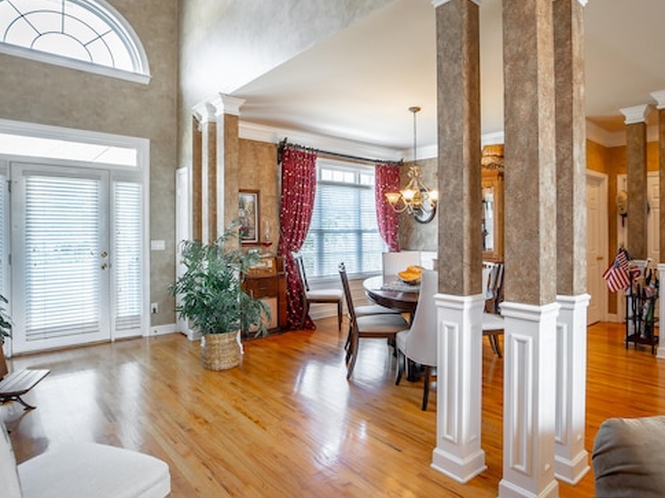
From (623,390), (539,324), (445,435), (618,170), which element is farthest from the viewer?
(618,170)

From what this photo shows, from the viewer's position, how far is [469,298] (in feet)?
6.74

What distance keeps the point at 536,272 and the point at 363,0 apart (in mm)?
2176

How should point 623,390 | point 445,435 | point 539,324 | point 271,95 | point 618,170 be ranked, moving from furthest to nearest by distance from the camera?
point 618,170
point 271,95
point 623,390
point 445,435
point 539,324

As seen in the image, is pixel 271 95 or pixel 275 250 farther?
pixel 275 250

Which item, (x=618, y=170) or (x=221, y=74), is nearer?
(x=221, y=74)

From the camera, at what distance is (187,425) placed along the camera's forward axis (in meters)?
2.90

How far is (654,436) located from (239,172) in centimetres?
518

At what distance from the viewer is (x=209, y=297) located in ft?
13.1

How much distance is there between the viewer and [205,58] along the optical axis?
15.9 feet

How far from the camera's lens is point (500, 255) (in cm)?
565

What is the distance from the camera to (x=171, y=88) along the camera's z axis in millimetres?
5489

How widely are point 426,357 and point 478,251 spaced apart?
1067mm

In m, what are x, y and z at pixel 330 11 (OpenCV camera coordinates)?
(-0.01, -1.79, 3.02)

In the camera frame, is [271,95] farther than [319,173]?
No

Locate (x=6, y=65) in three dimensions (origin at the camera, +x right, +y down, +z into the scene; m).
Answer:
(-3.34, -1.91, 4.51)

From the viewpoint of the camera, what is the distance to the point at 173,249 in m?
5.60

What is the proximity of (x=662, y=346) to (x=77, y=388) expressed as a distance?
5.48m

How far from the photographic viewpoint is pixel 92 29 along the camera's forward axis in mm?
5110

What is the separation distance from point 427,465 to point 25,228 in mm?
4690

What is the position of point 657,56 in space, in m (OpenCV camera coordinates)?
(2.67, -1.58, 3.07)

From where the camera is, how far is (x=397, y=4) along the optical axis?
8.38ft
